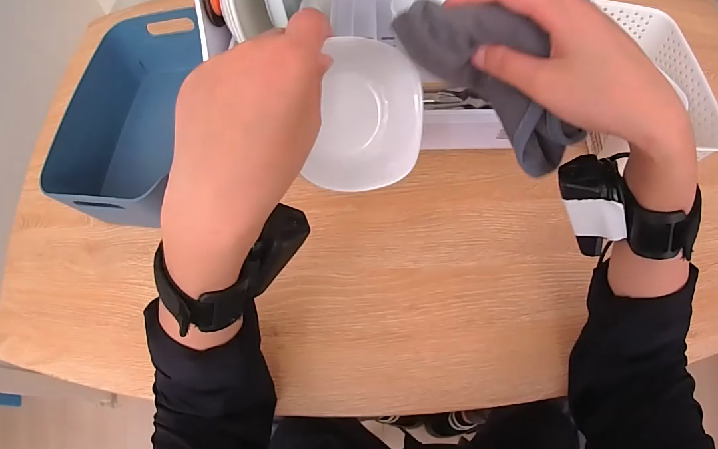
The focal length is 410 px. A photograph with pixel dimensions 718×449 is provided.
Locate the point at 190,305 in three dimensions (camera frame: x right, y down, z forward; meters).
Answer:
(-0.085, 0.042, 0.192)

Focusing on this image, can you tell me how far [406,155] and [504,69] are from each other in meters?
0.095

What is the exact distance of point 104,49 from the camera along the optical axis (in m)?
0.400

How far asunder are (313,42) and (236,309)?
148 millimetres

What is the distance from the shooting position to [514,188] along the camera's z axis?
384 millimetres

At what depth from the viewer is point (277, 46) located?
7.06 inches

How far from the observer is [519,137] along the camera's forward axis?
0.225 m

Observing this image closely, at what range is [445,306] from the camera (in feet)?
1.142

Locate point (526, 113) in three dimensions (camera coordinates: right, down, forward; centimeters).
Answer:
(9.8, -6.4, 22.0)

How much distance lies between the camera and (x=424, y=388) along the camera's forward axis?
326mm

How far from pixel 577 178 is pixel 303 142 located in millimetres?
157

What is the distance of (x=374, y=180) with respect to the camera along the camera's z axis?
10.95 inches

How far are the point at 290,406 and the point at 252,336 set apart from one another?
0.104m

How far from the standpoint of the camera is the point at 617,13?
0.356 m

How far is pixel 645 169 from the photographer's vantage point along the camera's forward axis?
0.177 m

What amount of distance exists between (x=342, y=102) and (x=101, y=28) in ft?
2.077

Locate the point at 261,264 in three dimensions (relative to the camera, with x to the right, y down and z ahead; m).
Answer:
(-0.058, 0.024, 0.237)

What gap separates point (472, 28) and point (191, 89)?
153 millimetres
